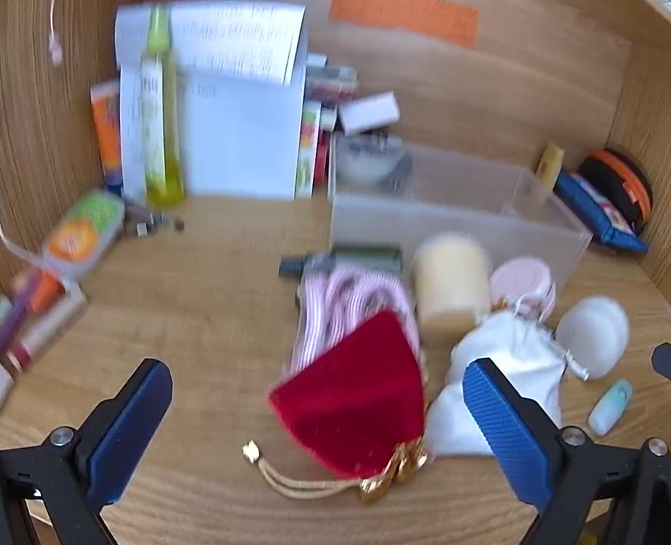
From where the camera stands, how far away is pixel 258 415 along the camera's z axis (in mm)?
188

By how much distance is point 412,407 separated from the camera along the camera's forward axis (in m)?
0.162

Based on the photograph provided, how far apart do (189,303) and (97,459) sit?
7.88 inches

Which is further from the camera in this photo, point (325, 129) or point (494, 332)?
point (325, 129)

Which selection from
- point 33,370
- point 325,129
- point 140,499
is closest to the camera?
point 140,499

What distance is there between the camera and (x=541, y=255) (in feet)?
0.980

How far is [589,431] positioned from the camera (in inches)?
7.70

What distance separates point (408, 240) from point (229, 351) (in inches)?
6.52

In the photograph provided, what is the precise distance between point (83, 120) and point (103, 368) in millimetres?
260

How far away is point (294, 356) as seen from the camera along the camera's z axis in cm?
20.5

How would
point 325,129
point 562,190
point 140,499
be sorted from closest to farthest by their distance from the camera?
point 140,499
point 325,129
point 562,190

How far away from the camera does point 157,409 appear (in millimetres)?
88

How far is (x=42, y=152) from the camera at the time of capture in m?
0.214

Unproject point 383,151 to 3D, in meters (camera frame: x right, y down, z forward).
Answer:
(0.058, -0.142, 0.393)

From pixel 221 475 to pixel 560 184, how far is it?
1.936ft

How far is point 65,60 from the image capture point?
208mm

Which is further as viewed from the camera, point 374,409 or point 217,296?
point 217,296

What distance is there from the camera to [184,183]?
36.9cm

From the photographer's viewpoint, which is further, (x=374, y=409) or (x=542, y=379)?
(x=542, y=379)

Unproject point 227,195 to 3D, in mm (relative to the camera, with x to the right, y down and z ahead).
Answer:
(-123, -87, 380)

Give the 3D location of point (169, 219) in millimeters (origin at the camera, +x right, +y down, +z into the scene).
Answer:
(-163, -52, 314)

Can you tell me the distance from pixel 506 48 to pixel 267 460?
1.887 ft

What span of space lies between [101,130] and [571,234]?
0.490 m
